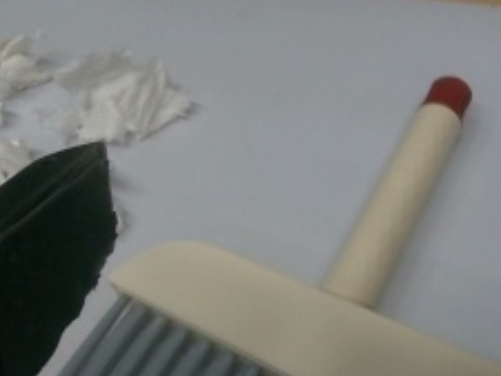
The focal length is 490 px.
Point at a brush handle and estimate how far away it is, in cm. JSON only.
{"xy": [357, 279], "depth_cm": 18.5}
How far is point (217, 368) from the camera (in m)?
0.156
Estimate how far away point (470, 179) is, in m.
0.229
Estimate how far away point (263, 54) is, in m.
0.334
